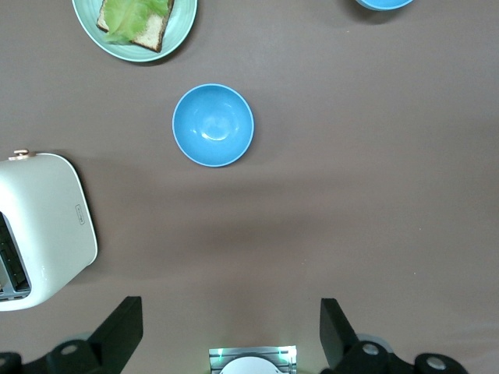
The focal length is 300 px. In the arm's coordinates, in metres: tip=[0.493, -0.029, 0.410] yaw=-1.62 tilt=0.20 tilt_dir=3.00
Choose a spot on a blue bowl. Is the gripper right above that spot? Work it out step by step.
Blue bowl: pixel (213, 125)
Spot straight below the gripper: (250, 160)
Error right in the image ≈ -0.063 m
Error up in the image ≈ 0.069 m
Image right, in the arm's axes = (cos(yaw), sin(yaw)) = (cos(-1.62), sin(-1.62)) = (-0.049, -0.999)
Image up, in the arm's axes = (-sin(yaw), cos(yaw)) = (0.999, -0.049)
Move = error right × image right + error up × image up = -0.063 × (-0.049, -0.999) + 0.069 × (0.999, -0.049) = (0.072, 0.060) m
Target = tip + move = (0.493, -0.029) + (0.072, 0.060) = (0.565, 0.031) m
Distance to move = √(0.072² + 0.060²) = 0.094 m
Lined up (within 0.02 m)? 0.094 ≥ 0.02, so no
